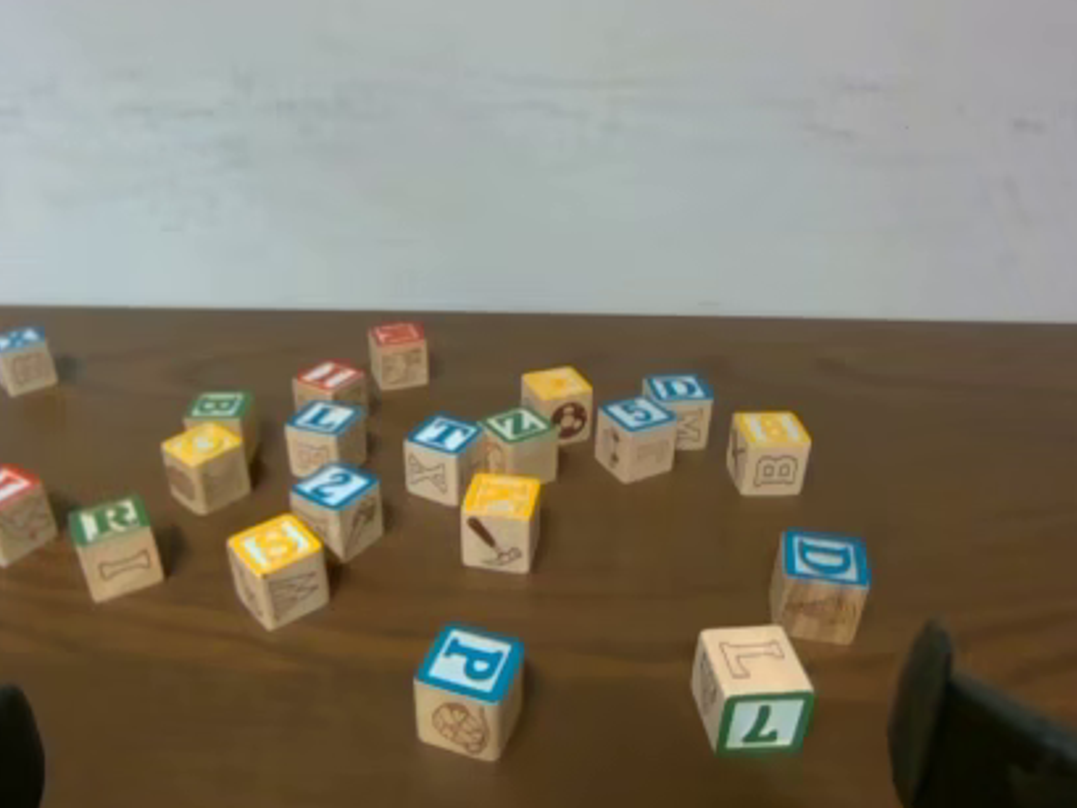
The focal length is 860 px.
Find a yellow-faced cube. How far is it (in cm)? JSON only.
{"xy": [275, 554], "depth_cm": 34.3}
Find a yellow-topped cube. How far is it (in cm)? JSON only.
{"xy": [504, 496], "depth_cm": 37.1}
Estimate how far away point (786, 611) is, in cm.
33.8
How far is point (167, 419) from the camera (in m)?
0.503
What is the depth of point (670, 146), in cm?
55.1
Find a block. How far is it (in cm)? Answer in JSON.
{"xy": [470, 680], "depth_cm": 28.5}
